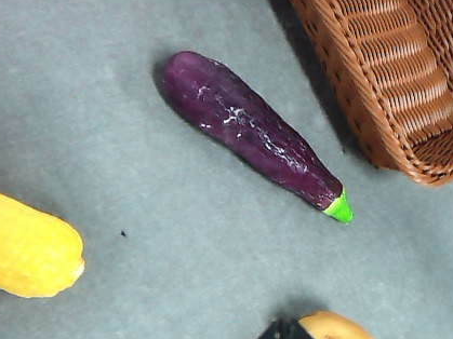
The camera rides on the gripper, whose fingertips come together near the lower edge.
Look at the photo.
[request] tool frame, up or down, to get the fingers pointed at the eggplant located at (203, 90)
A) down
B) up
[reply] B
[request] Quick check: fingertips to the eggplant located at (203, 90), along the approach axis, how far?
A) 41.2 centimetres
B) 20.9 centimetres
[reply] B
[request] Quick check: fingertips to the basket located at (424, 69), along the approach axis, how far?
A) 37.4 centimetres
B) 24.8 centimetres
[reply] A
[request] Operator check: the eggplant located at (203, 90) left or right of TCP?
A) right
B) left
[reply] B
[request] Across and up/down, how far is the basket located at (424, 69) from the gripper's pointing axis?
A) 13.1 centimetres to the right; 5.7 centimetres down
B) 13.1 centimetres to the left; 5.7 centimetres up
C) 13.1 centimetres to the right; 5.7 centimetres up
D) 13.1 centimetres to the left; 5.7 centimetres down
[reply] C
